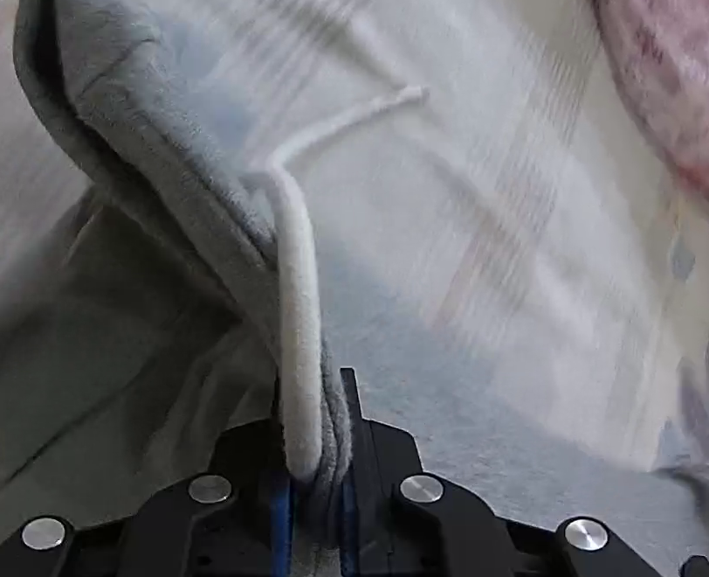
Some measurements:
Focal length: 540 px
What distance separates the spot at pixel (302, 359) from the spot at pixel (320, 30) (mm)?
241

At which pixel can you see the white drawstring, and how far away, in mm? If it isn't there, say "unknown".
(299, 299), 97 millimetres

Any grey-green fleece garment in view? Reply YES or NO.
YES

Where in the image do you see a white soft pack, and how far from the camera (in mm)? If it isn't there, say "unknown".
unknown

